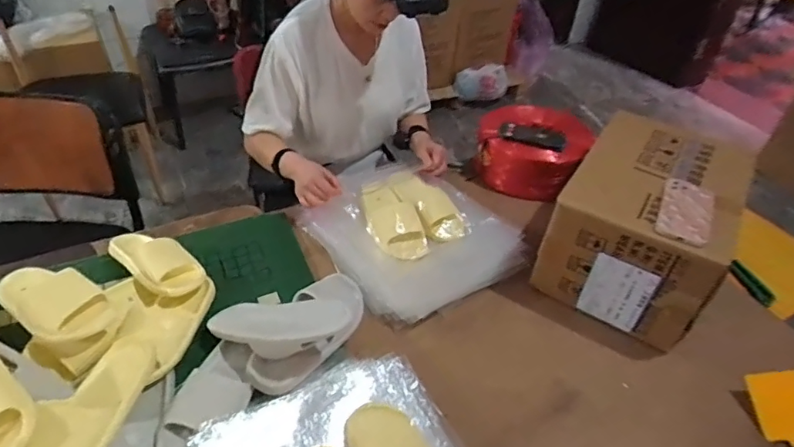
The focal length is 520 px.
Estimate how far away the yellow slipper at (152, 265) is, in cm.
93.5
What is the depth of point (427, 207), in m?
1.132
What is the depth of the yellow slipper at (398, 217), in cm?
112.1
